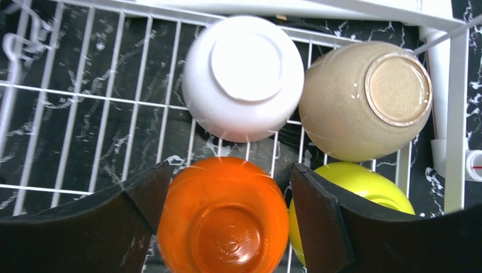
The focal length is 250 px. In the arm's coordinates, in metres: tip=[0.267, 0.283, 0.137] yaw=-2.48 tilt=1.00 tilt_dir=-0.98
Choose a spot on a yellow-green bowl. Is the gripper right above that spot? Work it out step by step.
Yellow-green bowl: at (347, 174)
Going straight down, the gripper lands at: (224, 168)
Gap right in the picture ≈ 0.101 m
Gap up in the picture ≈ -0.007 m
Picture right, in the arm's axes = (cos(yaw), sin(yaw)) = (cos(-2.48), sin(-2.48)) = (-0.789, -0.614)
Picture up, in the arm's axes = (-sin(yaw), cos(yaw)) = (0.614, -0.789)
Move = gap right · picture right + gap up · picture up = 0.101 · (-0.789, -0.614) + (-0.007) · (0.614, -0.789) = (-0.084, -0.056) m
New position = tip + move = (0.267, 0.283) + (-0.084, -0.056) = (0.183, 0.227) m
Length of the move = √((-0.084)² + (-0.056)²) = 0.101 m
Lined up (within 0.02 m)? 0.101 ≥ 0.02, so no
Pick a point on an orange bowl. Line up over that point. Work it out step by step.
Orange bowl: at (223, 232)
Going straight down, the gripper lands at: (224, 168)
Gap right in the picture ≈ -0.002 m
Gap up in the picture ≈ -0.044 m
Picture right, in the arm's axes = (cos(yaw), sin(yaw)) = (cos(-2.48), sin(-2.48)) = (-0.789, -0.614)
Picture up, in the arm's axes = (-sin(yaw), cos(yaw)) = (0.614, -0.789)
Move = gap right · picture right + gap up · picture up = -0.002 · (-0.789, -0.614) + (-0.044) · (0.614, -0.789) = (-0.025, 0.036) m
New position = tip + move = (0.267, 0.283) + (-0.025, 0.036) = (0.242, 0.319) m
Length of the move = √((-0.025)² + 0.036²) = 0.044 m
Lined up already (within 0.02 m)? 0.044 ≥ 0.02, so no
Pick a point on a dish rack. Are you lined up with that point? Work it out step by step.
Dish rack: at (19, 44)
Going straight down, the gripper lands at: (224, 168)
Gap right in the picture ≈ -0.210 m
Gap up in the picture ≈ 0.129 m
Picture right, in the arm's axes = (cos(yaw), sin(yaw)) = (cos(-2.48), sin(-2.48)) = (-0.789, -0.614)
Picture up, in the arm's axes = (-sin(yaw), cos(yaw)) = (0.614, -0.789)
Move = gap right · picture right + gap up · picture up = -0.210 · (-0.789, -0.614) + 0.129 · (0.614, -0.789) = (0.245, 0.027) m
New position = tip + move = (0.267, 0.283) + (0.245, 0.027) = (0.512, 0.310) m
Length of the move = √(0.245² + 0.027²) = 0.246 m
Lined up (within 0.02 m)? 0.246 ≥ 0.02, so no
